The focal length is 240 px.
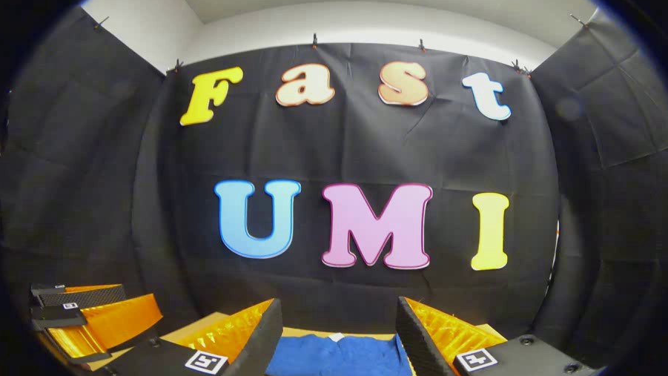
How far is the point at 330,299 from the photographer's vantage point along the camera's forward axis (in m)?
0.755

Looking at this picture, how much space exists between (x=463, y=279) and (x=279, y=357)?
2.223ft

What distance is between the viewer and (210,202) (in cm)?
85.9

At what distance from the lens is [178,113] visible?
93.5 centimetres

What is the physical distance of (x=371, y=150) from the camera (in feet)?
2.728

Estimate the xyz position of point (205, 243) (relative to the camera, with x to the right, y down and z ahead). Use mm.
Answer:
(-517, 249, 835)

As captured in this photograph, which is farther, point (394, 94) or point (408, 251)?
point (394, 94)

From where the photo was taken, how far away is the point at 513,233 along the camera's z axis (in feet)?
2.256

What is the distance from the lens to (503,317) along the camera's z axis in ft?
2.100

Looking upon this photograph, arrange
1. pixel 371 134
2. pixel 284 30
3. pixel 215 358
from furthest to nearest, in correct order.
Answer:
pixel 284 30, pixel 371 134, pixel 215 358

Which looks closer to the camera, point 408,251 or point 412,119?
point 408,251

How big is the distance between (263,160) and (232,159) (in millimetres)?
138

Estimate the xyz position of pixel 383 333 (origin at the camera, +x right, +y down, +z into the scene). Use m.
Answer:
(0.187, 0.607, 0.716)

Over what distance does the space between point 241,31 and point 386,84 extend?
1055mm

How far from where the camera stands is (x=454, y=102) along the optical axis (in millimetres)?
847

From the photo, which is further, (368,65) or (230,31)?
(230,31)

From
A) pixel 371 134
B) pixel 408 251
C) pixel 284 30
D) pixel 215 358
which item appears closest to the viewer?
pixel 215 358

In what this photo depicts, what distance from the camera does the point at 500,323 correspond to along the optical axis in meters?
0.639

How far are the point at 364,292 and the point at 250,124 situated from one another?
0.851 metres

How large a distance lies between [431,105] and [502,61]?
73.1 centimetres

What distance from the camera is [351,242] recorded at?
76.9 centimetres

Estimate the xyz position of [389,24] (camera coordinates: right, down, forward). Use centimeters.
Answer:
(33.5, -112.8, 108.6)

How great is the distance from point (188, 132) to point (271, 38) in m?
0.780
